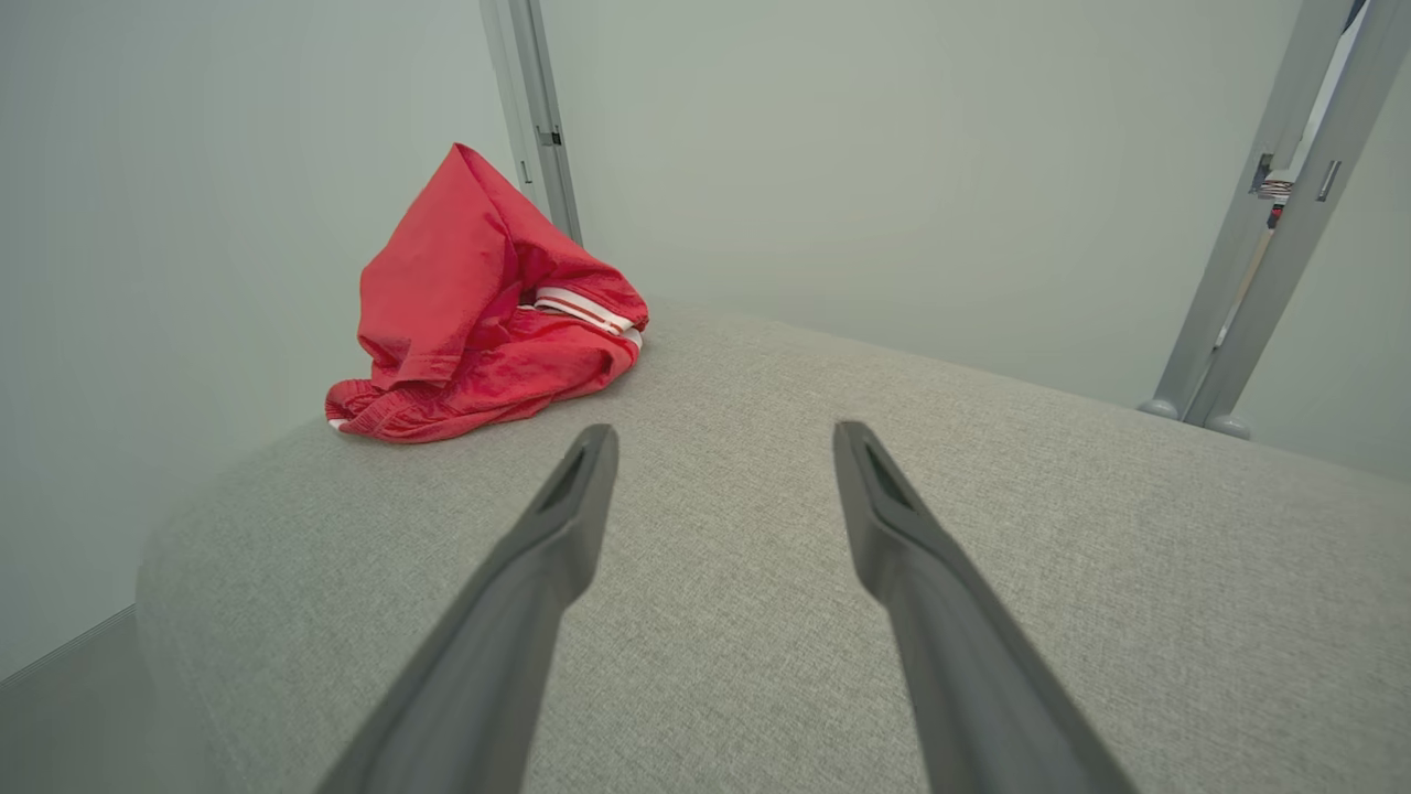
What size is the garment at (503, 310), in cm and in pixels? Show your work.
Physical size ≈ 19.6 cm
Edge pixels: (408, 443), (560, 232)
Apparent size = √((560 - 408)² + (443 - 232)²) = 260 px
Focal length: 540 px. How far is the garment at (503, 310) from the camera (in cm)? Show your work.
Distance from the camera = focal length · physical size / apparent size = 540 · 19.6 / 260 = 40.7 cm
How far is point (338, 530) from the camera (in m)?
0.325
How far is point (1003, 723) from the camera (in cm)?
5.8
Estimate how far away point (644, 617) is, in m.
0.251
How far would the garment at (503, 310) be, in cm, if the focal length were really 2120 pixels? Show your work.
Distance from the camera = focal length · physical size / apparent size = 2120 · 19.6 / 260 = 159.8 cm
